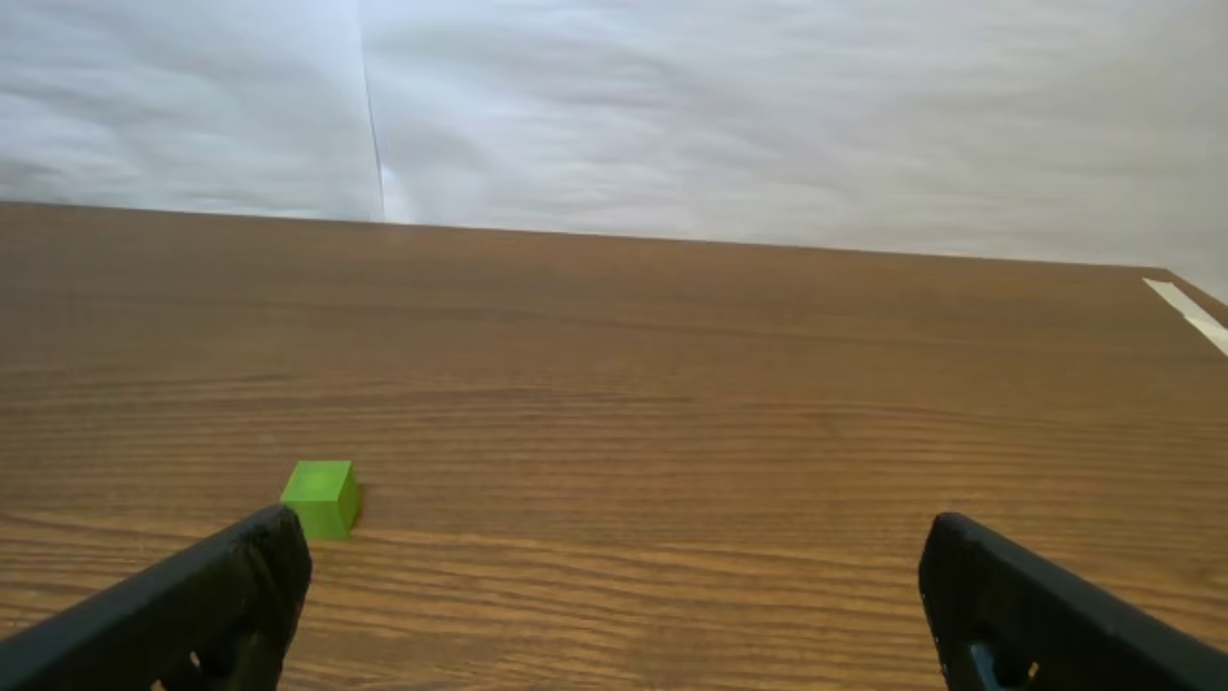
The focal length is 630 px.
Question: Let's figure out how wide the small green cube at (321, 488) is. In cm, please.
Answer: 3.4

